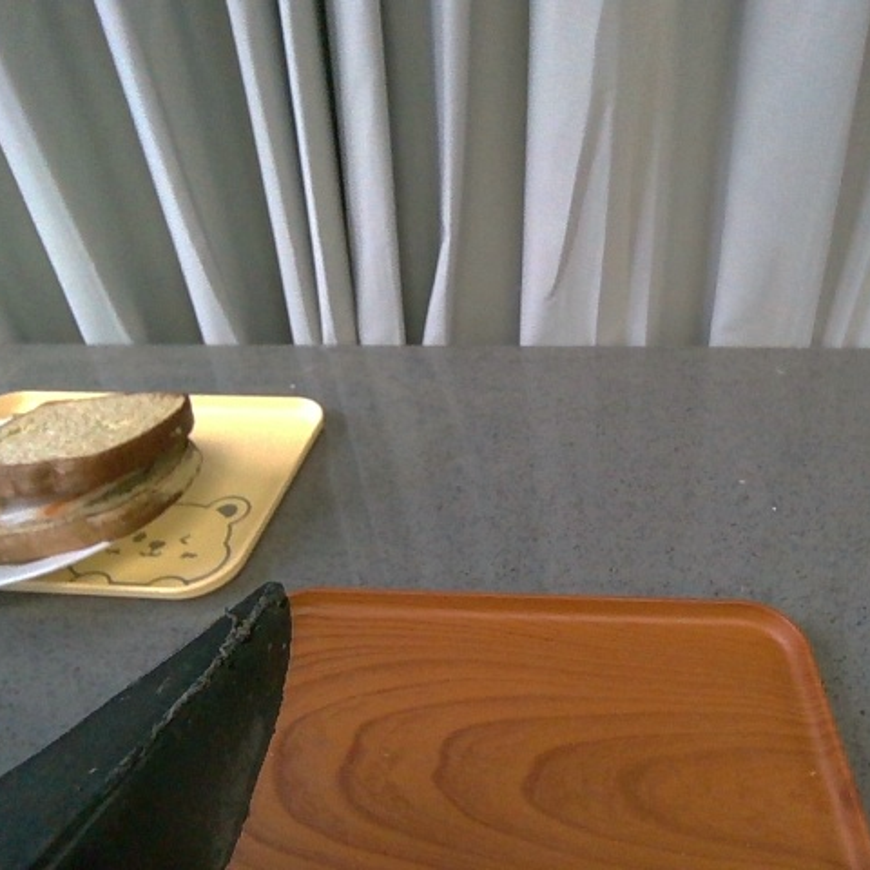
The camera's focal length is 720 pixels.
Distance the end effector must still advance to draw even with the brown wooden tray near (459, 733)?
15.5 centimetres.
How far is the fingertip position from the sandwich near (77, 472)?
41.9 centimetres.
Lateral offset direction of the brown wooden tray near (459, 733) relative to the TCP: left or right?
Left.
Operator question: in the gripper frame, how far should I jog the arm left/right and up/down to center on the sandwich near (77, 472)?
Left 27.4 centimetres / down 15.5 centimetres.
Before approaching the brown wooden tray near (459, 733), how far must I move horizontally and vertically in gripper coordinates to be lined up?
Left 4.2 centimetres / down 22.6 centimetres.
